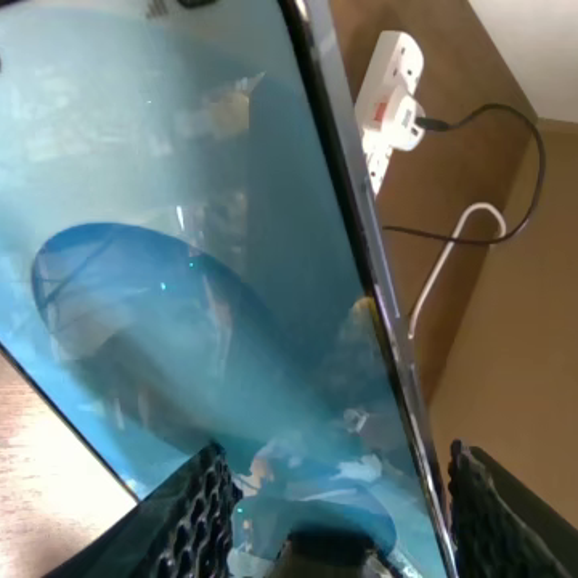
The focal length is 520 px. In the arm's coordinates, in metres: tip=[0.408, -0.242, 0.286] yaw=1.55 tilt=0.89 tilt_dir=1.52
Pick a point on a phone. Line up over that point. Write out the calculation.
Phone: pixel (98, 150)
Spot straight below the gripper: (339, 474)
Error right in the image ≈ -0.020 m
Error up in the image ≈ 0.059 m
Image right, in the arm's axes = (cos(yaw), sin(yaw)) = (cos(1.55), sin(1.55)) = (0.021, 1.000)
Image up, in the arm's axes = (-sin(yaw), cos(yaw)) = (-1.000, 0.021)
Move = error right × image right + error up × image up = -0.020 × (0.021, 1.000) + 0.059 × (-1.000, 0.021) = (-0.059, -0.019) m
Target = tip + move = (0.408, -0.242) + (-0.059, -0.019) = (0.349, -0.261) m
Length of the move = √((-0.059)² + (-0.019)²) = 0.062 m
Lined up before the move (within 0.02 m)? 0.062 ≥ 0.02, so no
